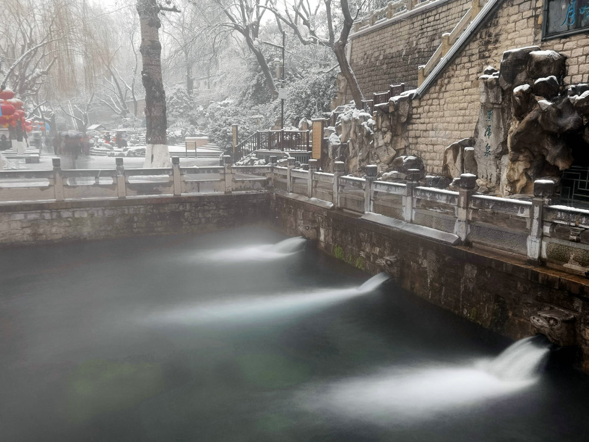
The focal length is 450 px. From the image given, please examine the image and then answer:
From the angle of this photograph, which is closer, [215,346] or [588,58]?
[215,346]

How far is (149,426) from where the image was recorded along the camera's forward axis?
5.65 m

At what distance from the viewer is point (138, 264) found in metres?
12.5

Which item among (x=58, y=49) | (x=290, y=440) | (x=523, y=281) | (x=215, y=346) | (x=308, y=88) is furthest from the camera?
(x=308, y=88)

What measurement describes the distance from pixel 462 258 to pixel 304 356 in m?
3.05

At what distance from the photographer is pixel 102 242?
45.1 ft

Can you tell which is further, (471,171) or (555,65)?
(471,171)

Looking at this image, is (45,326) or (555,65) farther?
(555,65)

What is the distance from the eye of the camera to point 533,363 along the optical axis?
6.14m

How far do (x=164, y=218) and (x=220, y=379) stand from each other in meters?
8.67

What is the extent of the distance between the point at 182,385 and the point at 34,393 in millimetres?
2042

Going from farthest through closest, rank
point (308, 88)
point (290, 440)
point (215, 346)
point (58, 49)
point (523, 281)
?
point (308, 88) > point (58, 49) > point (215, 346) > point (523, 281) > point (290, 440)

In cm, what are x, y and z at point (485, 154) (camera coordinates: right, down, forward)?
(511, -178, 1212)

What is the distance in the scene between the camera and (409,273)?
29.4 feet

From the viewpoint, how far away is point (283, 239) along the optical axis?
14.5 metres

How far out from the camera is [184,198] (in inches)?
572

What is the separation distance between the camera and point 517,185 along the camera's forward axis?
35.8 ft

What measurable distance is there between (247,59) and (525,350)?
106ft

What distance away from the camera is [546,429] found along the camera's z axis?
17.8 ft

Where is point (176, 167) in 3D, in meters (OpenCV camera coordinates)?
(-3.75, -1.71, 14.34)

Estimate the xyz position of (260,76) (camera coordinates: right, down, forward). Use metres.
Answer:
(-2.53, -10.60, 33.12)

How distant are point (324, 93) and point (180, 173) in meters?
16.4

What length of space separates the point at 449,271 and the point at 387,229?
1844mm
